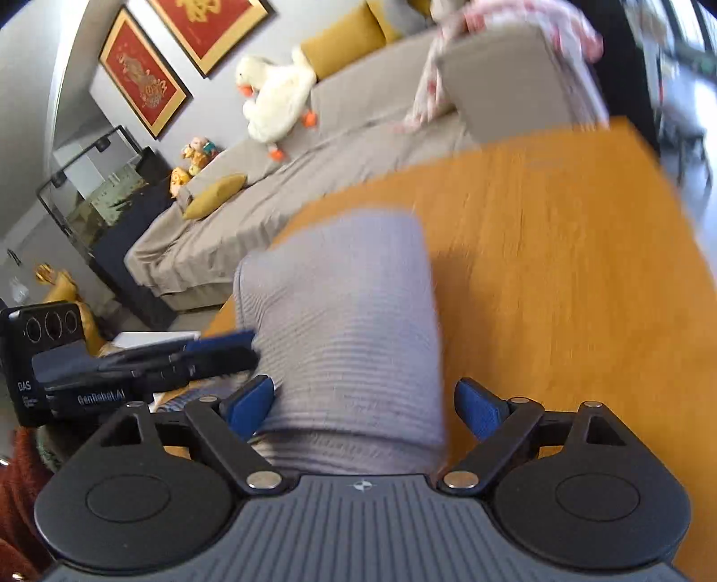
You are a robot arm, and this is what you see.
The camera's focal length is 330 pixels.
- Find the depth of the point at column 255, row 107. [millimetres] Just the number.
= 1512
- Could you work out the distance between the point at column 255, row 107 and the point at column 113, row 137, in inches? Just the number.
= 70.7
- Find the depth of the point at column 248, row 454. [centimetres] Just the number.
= 6.4
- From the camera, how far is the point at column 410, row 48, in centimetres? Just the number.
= 96.8
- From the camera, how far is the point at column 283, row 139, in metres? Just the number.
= 1.484
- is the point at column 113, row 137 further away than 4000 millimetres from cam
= no
